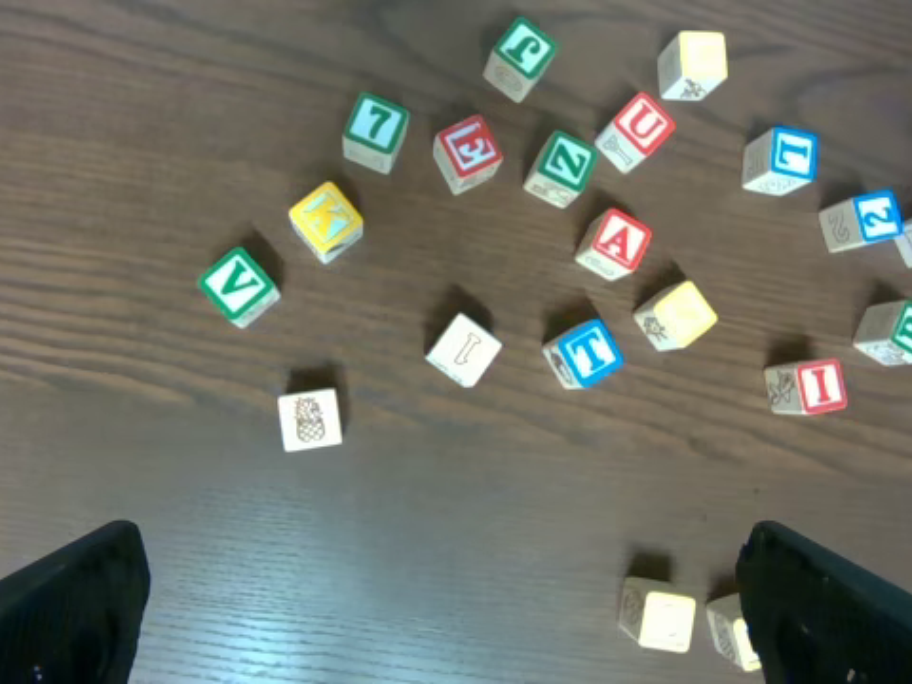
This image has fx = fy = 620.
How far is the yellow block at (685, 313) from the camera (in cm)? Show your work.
Actual span ≈ 3.1 cm
Edge pixels: (669, 292), (701, 335)
Span in the image = √((701 - 669)² + (335 - 292)²) = 54 px
Distance from the camera = focal length × actual span / span in the image = 620 × 3.1 / 54 = 35.6 cm
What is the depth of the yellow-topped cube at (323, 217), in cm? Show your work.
Actual span ≈ 3.4 cm
Edge pixels: (307, 197), (346, 246)
Span in the image = √((346 - 307)² + (246 - 197)²) = 63 px
Distance from the camera = focal length × actual span / span in the image = 620 × 3.4 / 63 = 33.5 cm
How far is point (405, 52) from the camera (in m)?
0.39
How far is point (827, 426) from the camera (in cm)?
39.9
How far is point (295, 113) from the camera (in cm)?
37.3
